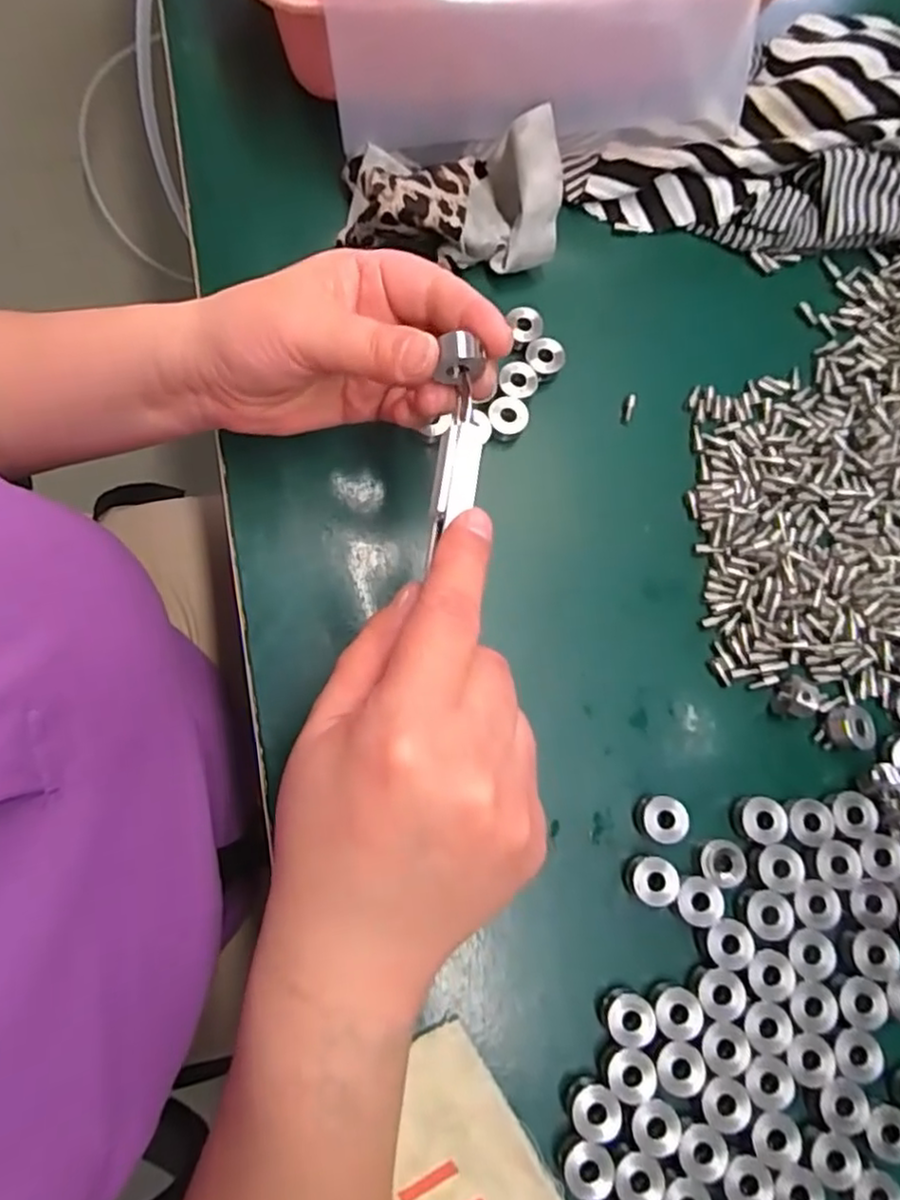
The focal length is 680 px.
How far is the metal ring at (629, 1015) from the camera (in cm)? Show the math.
Edges: (630, 991), (630, 1048)
True size ≈ 2.4 cm
Size in pixels = 1048 − 991 = 57 px
Distance = focal length × true size ÷ size in pixels = 680 × 2.4 ÷ 57 = 28.6 cm
